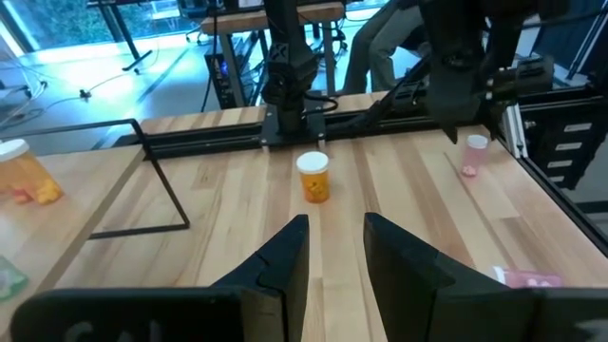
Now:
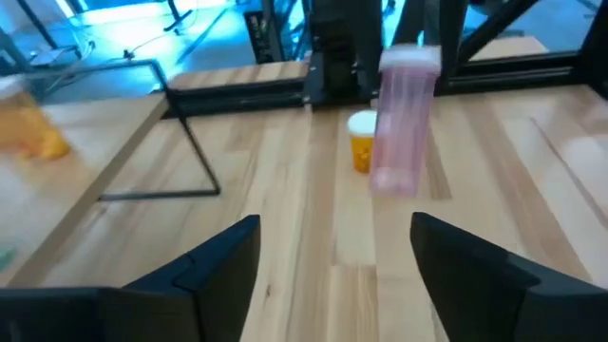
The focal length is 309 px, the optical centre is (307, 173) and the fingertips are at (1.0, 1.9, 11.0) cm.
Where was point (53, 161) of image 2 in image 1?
[46, 206]
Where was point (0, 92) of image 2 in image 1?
[11, 151]
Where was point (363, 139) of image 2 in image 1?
[311, 174]
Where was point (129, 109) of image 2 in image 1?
[112, 158]
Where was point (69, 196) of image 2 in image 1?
[66, 235]
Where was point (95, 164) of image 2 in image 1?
[87, 207]
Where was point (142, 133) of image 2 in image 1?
[125, 178]
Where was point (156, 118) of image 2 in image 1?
[135, 165]
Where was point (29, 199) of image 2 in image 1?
[28, 240]
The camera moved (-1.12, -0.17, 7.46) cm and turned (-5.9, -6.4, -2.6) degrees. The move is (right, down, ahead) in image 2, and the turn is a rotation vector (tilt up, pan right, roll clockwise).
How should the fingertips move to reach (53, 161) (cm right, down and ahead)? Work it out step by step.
In image 1: (46, 206)
Lens distortion: small
Without the rotation = (46, 206) rotated by (5.9, 6.4, 2.6) degrees = (101, 163)
Shift in x = 101 - 53 = 48 px
Pixels from centre = 101 - 307 = -206 px
Depth = (focal length · move right - pixels from centre · move ahead) / shift = (309 · (-1.12) - (-206) · 7.46) / 48 = (-346.08 - (-1536.76)) / 48 = 1190.68 / 48 = 24.8 cm
Right of the camera ≈ -20.7 cm
Down from the camera ≈ -1.0 cm
Offset = (right, down, depth) - fingertips = (-20.7, -1.0, 24.8) - (1.0, 1.9, 11.0) = (-21.7, -2.9, 13.8) cm
Between the fingers? no
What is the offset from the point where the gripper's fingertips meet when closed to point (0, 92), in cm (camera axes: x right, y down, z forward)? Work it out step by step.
In image 1: (11, 151)
Lens distortion: small
Without the rotation = (11, 151) rotated by (5.9, 6.4, 2.6) degrees = (69, 110)
Shift in x = 69 - 0 = 69 px
Pixels from centre = 69 - 307 = -238 px
Depth = (focal length · move right - pixels from centre · move ahead) / shift = (309 · (-1.12) - (-238) · 7.46) / 69 = (-346.08 - (-1775.48)) / 69 = 1429.4 / 69 = 20.7 cm
Right of the camera ≈ -20.8 cm
Down from the camera ≈ -5.5 cm
Offset = (right, down, depth) - fingertips = (-20.8, -5.5, 20.7) - (1.0, 1.9, 11.0) = (-21.8, -7.4, 9.7) cm
Between the fingers? no
